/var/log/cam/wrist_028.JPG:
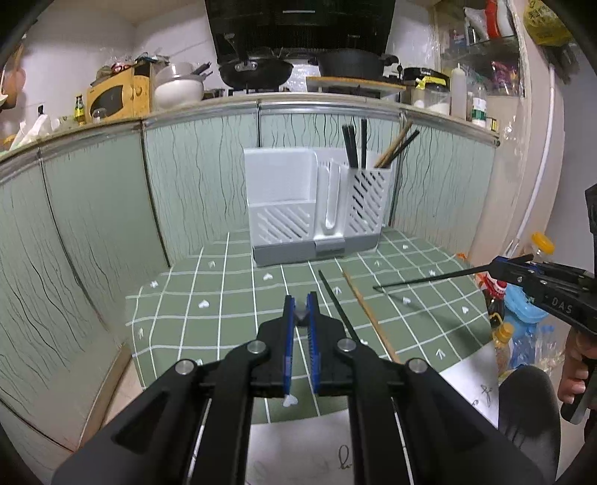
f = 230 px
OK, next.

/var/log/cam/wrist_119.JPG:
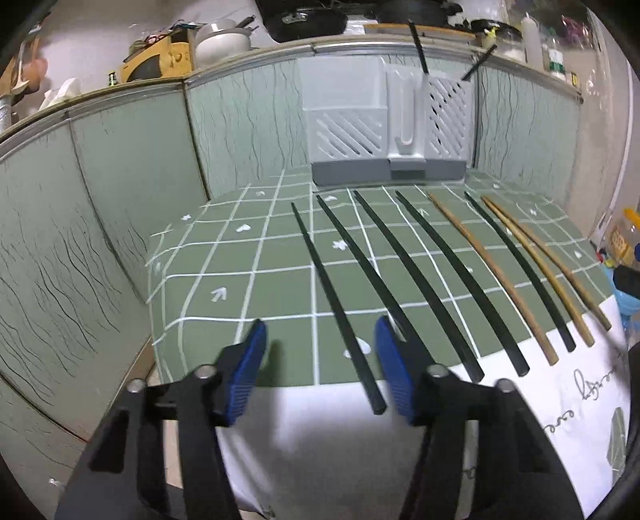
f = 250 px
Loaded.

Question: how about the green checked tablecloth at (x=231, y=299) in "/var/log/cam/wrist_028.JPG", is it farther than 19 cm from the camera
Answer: yes

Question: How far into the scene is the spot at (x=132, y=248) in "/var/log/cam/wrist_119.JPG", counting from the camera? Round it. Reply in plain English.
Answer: From the lens, the spot at (x=132, y=248) in "/var/log/cam/wrist_119.JPG" is about 52 cm away.

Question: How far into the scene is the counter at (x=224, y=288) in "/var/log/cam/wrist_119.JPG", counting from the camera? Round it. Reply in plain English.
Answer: Measured from the camera, the counter at (x=224, y=288) in "/var/log/cam/wrist_119.JPG" is 18 cm away.

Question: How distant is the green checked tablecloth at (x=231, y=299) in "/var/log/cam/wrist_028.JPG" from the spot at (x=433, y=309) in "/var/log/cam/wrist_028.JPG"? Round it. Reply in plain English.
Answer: Between the spot at (x=433, y=309) in "/var/log/cam/wrist_028.JPG" and the green checked tablecloth at (x=231, y=299) in "/var/log/cam/wrist_028.JPG", the distance is 30 cm.

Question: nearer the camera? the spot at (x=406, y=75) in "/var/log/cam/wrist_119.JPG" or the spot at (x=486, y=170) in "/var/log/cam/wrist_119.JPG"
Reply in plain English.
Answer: The nearer to the camera, of the spot at (x=406, y=75) in "/var/log/cam/wrist_119.JPG" and the spot at (x=486, y=170) in "/var/log/cam/wrist_119.JPG", is the spot at (x=406, y=75) in "/var/log/cam/wrist_119.JPG".

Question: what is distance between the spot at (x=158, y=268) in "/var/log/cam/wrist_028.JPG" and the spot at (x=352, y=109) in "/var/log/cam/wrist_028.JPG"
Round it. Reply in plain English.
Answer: From the spot at (x=158, y=268) in "/var/log/cam/wrist_028.JPG" to the spot at (x=352, y=109) in "/var/log/cam/wrist_028.JPG" it is 94 cm.

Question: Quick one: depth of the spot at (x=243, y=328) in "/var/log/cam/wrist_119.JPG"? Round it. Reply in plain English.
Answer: The distance between the camera and the spot at (x=243, y=328) in "/var/log/cam/wrist_119.JPG" comes out to 15 cm.

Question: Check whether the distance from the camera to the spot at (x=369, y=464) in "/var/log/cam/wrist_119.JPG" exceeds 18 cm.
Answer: no

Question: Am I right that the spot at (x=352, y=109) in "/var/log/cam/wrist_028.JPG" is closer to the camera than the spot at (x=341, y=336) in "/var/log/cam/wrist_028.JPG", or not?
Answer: no

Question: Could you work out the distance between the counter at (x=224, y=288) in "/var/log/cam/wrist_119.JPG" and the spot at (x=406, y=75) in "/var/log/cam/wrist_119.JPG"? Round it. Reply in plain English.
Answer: Taking depth into account, the counter at (x=224, y=288) in "/var/log/cam/wrist_119.JPG" and the spot at (x=406, y=75) in "/var/log/cam/wrist_119.JPG" are 32 cm apart.

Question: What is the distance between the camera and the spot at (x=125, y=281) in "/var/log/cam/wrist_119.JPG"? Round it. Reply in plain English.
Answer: The distance from the camera to the spot at (x=125, y=281) in "/var/log/cam/wrist_119.JPG" is 50 cm.

